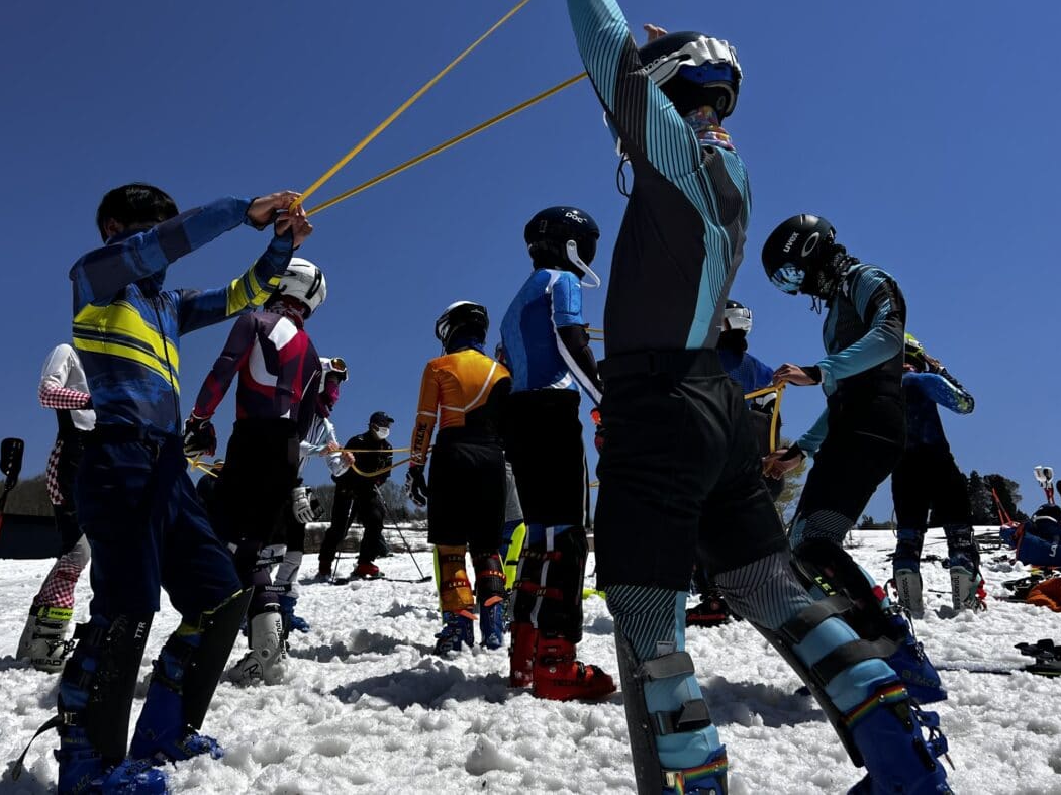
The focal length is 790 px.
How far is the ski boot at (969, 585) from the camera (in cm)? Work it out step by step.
Endpoints: (962, 565), (962, 611)
True size ≈ 36.1 cm
Size in the image = 611 - 565 = 46 px
Depth = focal length × true size / size in the image = 790 × 36.1 / 46 = 620.0 cm
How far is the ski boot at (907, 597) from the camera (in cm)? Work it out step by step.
Endpoints: (908, 568), (912, 619)
True size ≈ 38.5 cm
Size in the image = √((912 - 908)² + (619 - 568)²) = 51 px
Depth = focal length × true size / size in the image = 790 × 38.5 / 51 = 596.4 cm
